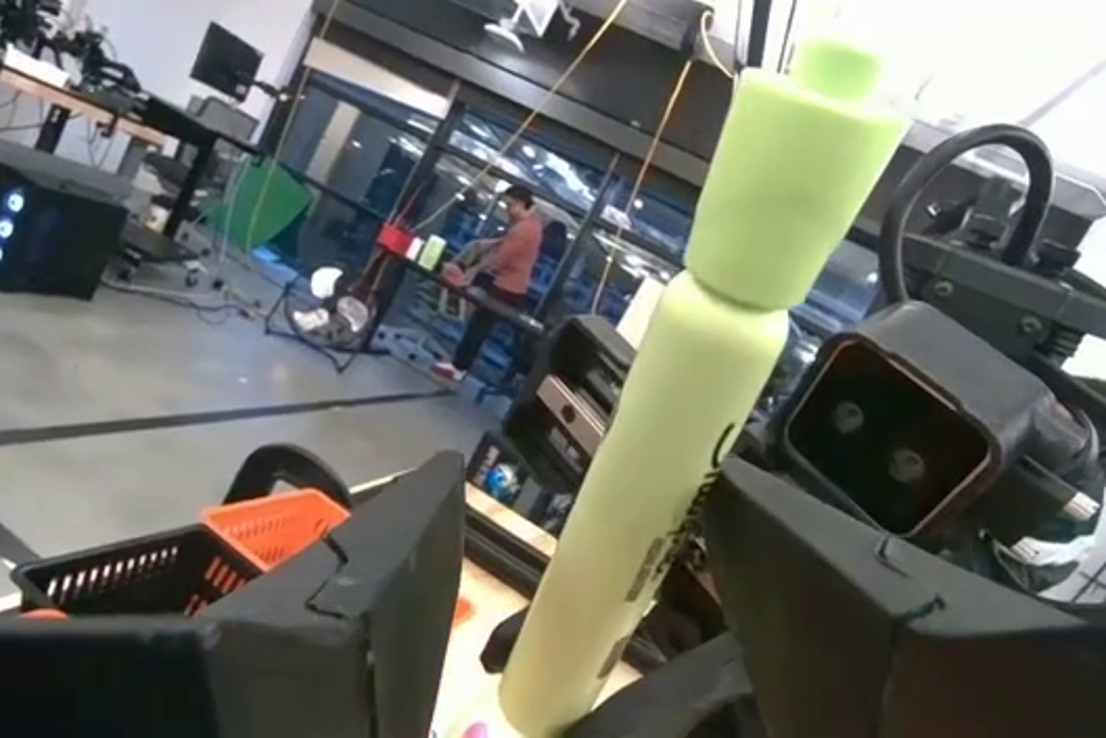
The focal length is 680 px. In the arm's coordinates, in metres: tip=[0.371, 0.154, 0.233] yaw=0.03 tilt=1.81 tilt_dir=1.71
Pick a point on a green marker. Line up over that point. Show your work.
Green marker: at (810, 139)
Going straight down, the gripper lands at: (543, 576)
Offset right in the image ≈ 0.000 m
Offset up in the image ≈ -0.032 m, ignoring height (the point only appears above the landing spot because of the viewpoint)
Image right, in the arm's axes = (cos(yaw), sin(yaw)) = (cos(0.03), sin(0.03)) = (1.000, 0.030)
Image up, in the arm's axes = (-sin(yaw), cos(yaw)) = (-0.030, 1.000)
Move = offset right × image right + offset up × image up = 0.000 × (1.000, 0.030) + (-0.032) × (-0.030, 1.000) = (0.001, -0.032) m
Goal = tip + move = (0.371, 0.154) + (0.001, -0.032) = (0.372, 0.122) m
Distance to move = √(0.001² + (-0.032)²) = 0.032 m
Lined up already (within 0.02 m)? 0.032 ≥ 0.02, so no
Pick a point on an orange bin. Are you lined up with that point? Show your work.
Orange bin: at (272, 527)
Going straight down, the gripper lands at: (543, 576)
Offset right in the image ≈ -0.115 m
Offset up in the image ≈ 0.340 m
Image right, in the arm's axes = (cos(yaw), sin(yaw)) = (cos(0.03), sin(0.03)) = (1.000, 0.030)
Image up, in the arm's axes = (-sin(yaw), cos(yaw)) = (-0.030, 1.000)
Move = offset right × image right + offset up × image up = -0.115 × (1.000, 0.030) + 0.340 × (-0.030, 1.000) = (-0.125, 0.337) m
Goal = tip + move = (0.371, 0.154) + (-0.125, 0.337) = (0.246, 0.491) m
Distance to move = √((-0.125)² + 0.337²) = 0.359 m
Lined up (within 0.02 m)? 0.359 ≥ 0.02, so no
